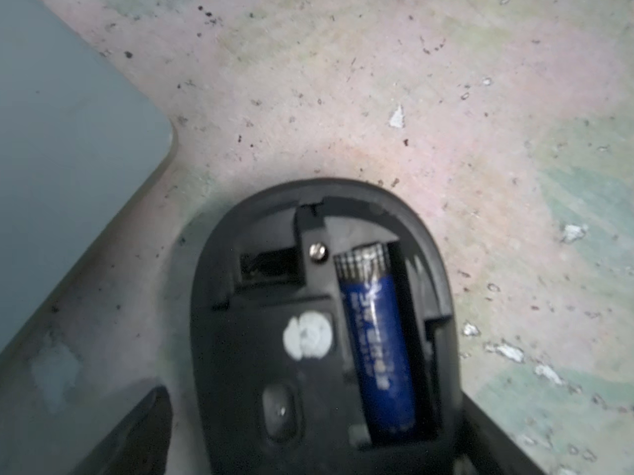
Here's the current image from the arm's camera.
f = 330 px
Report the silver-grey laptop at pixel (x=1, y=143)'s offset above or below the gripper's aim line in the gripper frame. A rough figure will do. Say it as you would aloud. fifty-eight millimetres up
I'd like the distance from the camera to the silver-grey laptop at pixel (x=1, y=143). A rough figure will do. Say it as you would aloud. one hundred one millimetres
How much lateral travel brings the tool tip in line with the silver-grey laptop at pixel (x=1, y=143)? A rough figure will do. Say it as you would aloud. ninety-one millimetres left
